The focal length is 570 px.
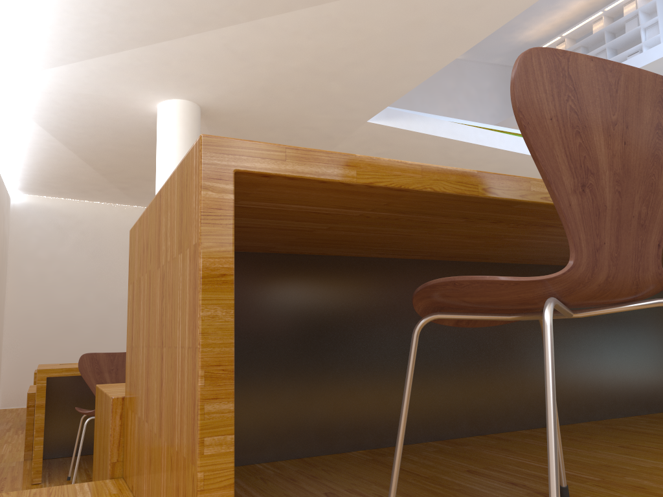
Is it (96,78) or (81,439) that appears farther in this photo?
(96,78)

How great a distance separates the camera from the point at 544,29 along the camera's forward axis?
12336 mm

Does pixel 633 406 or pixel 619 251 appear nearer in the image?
pixel 619 251

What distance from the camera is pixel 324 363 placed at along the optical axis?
162 cm

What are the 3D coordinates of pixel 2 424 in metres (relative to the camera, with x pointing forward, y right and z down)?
(6.70, -3.84, 2.06)

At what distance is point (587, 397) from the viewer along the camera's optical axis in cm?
205

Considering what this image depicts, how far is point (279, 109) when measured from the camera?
19.8ft

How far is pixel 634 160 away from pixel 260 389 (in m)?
1.07

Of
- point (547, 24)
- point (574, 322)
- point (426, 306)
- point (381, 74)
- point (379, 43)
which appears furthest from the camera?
point (547, 24)

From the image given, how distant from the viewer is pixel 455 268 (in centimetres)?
187

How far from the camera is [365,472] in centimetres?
137

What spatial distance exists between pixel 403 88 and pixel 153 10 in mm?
2577

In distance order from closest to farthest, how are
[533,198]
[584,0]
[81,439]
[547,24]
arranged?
[533,198], [81,439], [584,0], [547,24]

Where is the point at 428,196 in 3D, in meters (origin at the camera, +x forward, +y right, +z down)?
(0.99, 0.17, -0.09)

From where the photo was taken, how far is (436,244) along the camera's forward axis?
1524mm

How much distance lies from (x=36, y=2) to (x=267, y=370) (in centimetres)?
371

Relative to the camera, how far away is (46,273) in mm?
8904

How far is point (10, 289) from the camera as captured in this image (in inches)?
340

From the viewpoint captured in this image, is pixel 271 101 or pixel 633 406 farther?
pixel 271 101

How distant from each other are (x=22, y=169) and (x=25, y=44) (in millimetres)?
3622

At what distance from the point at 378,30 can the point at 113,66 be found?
7.60 feet

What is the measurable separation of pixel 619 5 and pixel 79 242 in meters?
10.5

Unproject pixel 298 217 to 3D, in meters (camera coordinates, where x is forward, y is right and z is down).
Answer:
(1.14, -0.07, -0.06)
